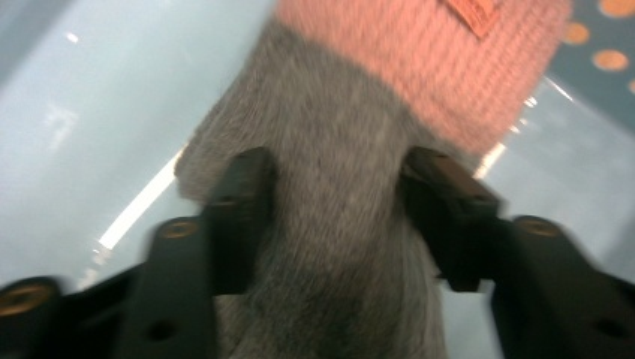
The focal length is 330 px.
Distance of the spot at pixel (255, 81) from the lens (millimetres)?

106 mm, roughly.

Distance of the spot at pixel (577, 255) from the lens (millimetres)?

61 mm, roughly.

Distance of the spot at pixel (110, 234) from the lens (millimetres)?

125 mm, roughly.

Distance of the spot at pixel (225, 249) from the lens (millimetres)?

73 mm, roughly.

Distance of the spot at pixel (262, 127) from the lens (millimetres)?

105 mm, roughly.

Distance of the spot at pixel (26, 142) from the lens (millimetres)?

125 mm, roughly.

